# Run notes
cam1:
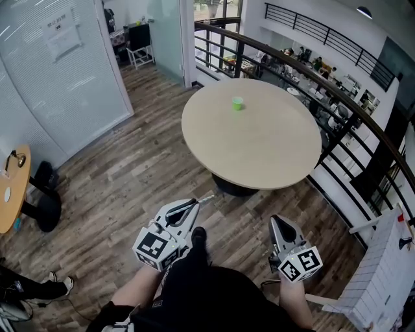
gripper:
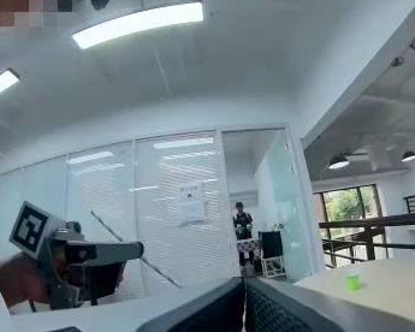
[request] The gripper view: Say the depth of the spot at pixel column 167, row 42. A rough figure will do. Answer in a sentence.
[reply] Seen from the camera, the spot at pixel column 167, row 42 lies at a depth of 2.3m.
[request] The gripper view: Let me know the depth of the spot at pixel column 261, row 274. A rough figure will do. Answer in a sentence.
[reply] The estimated depth of the spot at pixel column 261, row 274 from the camera is 3.2m.
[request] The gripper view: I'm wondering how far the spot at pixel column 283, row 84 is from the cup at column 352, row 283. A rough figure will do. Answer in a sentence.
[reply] distance from the cup at column 352, row 283 to the spot at pixel column 283, row 84 is roughly 2.6m
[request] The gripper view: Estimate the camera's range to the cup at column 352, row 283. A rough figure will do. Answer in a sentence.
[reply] The cup at column 352, row 283 is at a depth of 0.5m.
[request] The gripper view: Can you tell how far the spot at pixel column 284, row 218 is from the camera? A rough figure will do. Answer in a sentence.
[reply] The spot at pixel column 284, row 218 is at a depth of 2.5m.
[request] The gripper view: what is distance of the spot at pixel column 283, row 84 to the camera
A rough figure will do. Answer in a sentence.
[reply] The spot at pixel column 283, row 84 has a depth from the camera of 2.4m.
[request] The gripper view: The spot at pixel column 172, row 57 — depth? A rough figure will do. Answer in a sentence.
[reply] The spot at pixel column 172, row 57 sits 2.5m from the camera.
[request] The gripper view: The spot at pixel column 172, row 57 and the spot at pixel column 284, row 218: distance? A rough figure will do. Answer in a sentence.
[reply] The straight-line distance between the spot at pixel column 172, row 57 and the spot at pixel column 284, row 218 is 2.9m.
